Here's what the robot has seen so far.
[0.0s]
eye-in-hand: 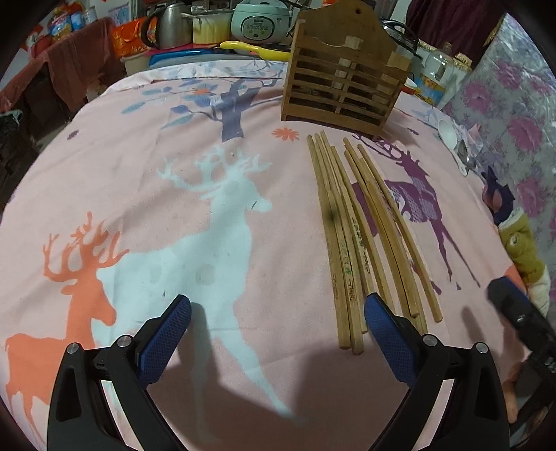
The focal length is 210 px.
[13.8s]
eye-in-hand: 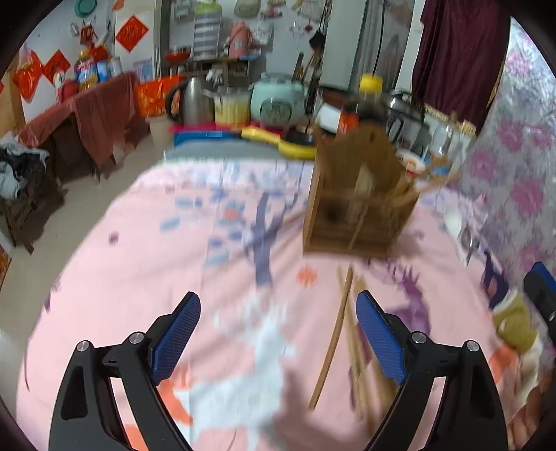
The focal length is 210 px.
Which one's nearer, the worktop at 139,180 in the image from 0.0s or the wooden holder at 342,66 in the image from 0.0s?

The worktop.

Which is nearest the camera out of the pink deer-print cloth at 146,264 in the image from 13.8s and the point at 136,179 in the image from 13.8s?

The pink deer-print cloth at 146,264 in the image from 13.8s.

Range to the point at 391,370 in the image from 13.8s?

6.4 centimetres.

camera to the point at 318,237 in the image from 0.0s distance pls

15.8 centimetres.

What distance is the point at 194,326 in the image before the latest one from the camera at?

11.0 centimetres.

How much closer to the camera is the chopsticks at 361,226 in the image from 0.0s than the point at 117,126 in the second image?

100.2 centimetres.

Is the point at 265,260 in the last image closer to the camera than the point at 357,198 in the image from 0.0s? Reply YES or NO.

NO.

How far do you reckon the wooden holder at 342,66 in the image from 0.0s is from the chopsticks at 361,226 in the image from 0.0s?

18.8 centimetres.

